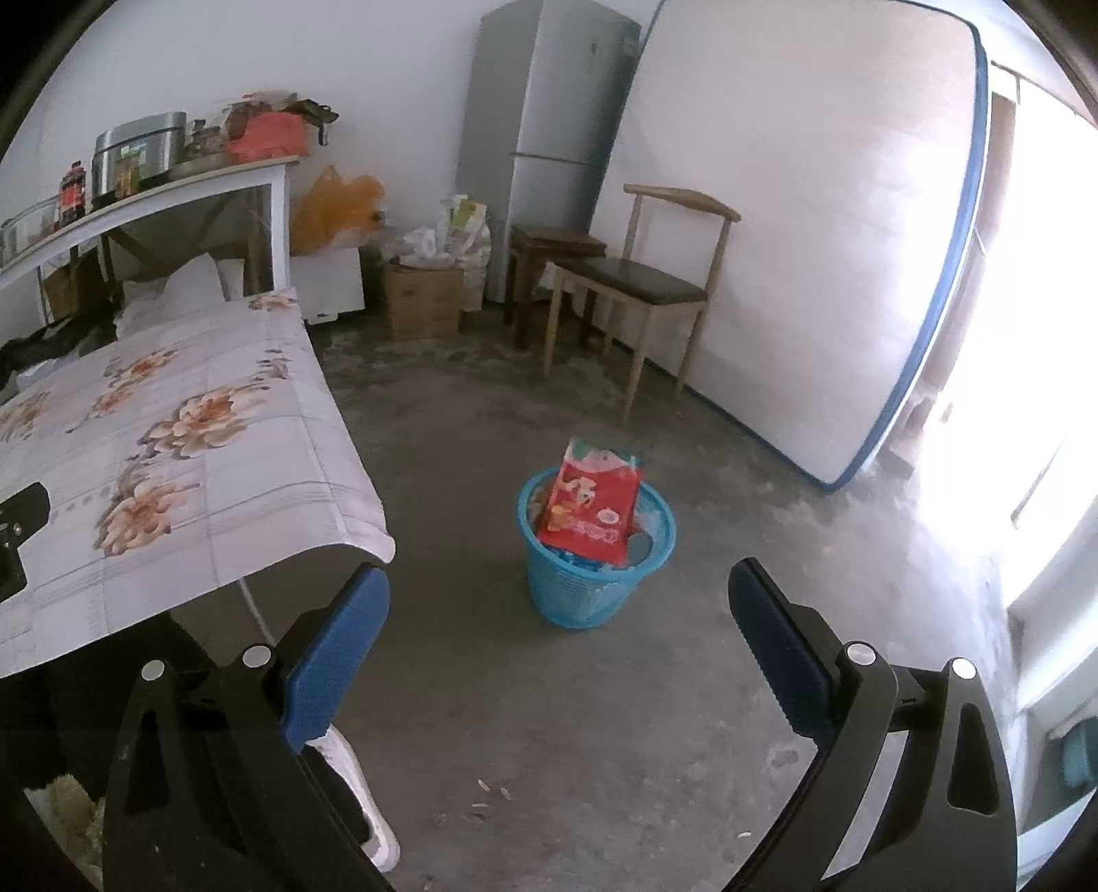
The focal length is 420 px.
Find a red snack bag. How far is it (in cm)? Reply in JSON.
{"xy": [592, 499], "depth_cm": 68.0}
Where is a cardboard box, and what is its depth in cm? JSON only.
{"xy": [421, 298], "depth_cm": 148.5}
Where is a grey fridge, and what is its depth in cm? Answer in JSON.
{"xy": [516, 175], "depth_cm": 153.9}
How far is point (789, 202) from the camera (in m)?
1.052
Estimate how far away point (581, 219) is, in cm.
183.2
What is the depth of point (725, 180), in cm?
120.2
